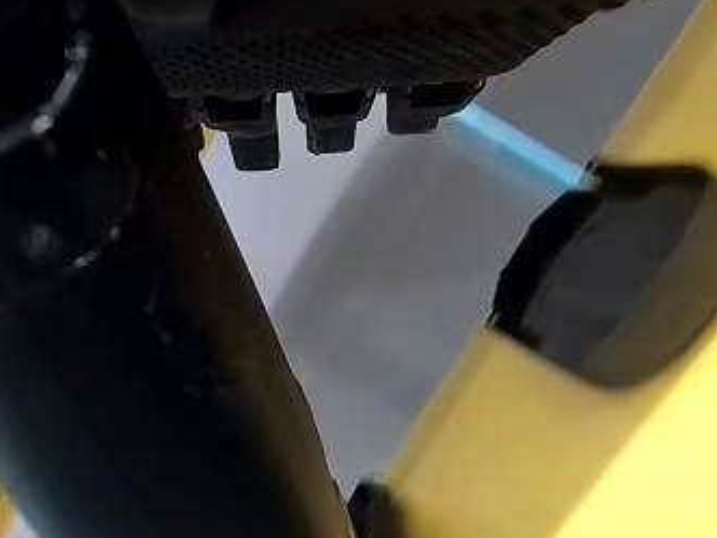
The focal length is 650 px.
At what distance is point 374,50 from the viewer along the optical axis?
0.071m

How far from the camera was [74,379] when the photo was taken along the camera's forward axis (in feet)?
0.185

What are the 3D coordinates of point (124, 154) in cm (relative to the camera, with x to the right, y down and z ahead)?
(-2.0, -1.0, 5.3)

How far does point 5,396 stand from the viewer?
0.056 meters

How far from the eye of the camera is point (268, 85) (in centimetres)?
7.7

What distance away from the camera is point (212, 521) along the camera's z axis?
0.226 ft

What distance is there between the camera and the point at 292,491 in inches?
2.90

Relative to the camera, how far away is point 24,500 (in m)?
0.063

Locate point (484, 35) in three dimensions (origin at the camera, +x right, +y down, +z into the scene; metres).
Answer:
(0.012, -0.023, 0.070)

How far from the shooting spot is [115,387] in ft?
0.191

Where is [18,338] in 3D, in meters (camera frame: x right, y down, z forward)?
(-0.030, 0.006, 0.053)

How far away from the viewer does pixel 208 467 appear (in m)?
0.066
